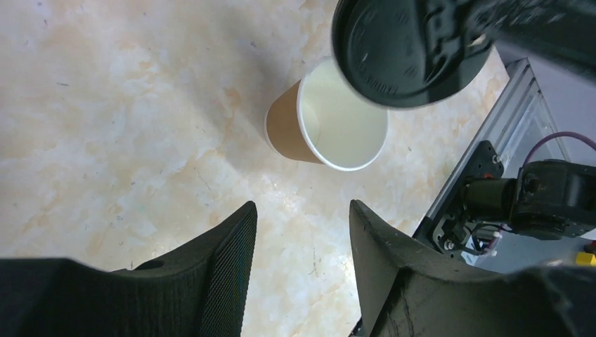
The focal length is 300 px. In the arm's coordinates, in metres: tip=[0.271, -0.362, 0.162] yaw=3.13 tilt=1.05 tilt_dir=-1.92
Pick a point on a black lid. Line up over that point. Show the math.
Black lid: pixel (408, 57)
Spot straight below the gripper: (224, 202)
Error right in the image ≈ 0.056 m
Error up in the image ≈ 0.082 m
Image right, in the arm's axes = (cos(yaw), sin(yaw)) = (cos(3.13), sin(3.13)) = (-1.000, 0.012)
Image up, in the arm's axes = (-sin(yaw), cos(yaw)) = (-0.012, -1.000)
Move = error right × image right + error up × image up = 0.056 × (-1.000, 0.012) + 0.082 × (-0.012, -1.000) = (-0.057, -0.081) m
Goal = tip + move = (0.271, -0.362) + (-0.057, -0.081) = (0.214, -0.443) m
Length of the move = √((-0.057)² + (-0.081)²) = 0.099 m
Lined up to begin with (within 0.02 m)? 0.099 ≥ 0.02, so no
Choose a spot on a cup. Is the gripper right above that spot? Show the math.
Cup: pixel (325, 126)
Spot straight below the gripper: (224, 202)
Error right in the image ≈ 0.100 m
Error up in the image ≈ 0.077 m
Image right, in the arm's axes = (cos(yaw), sin(yaw)) = (cos(3.13), sin(3.13)) = (-1.000, 0.012)
Image up, in the arm's axes = (-sin(yaw), cos(yaw)) = (-0.012, -1.000)
Move = error right × image right + error up × image up = 0.100 × (-1.000, 0.012) + 0.077 × (-0.012, -1.000) = (-0.101, -0.076) m
Goal = tip + move = (0.271, -0.362) + (-0.101, -0.076) = (0.170, -0.438) m
Length of the move = √((-0.101)² + (-0.076)²) = 0.126 m
Lined up (within 0.02 m)? 0.126 ≥ 0.02, so no
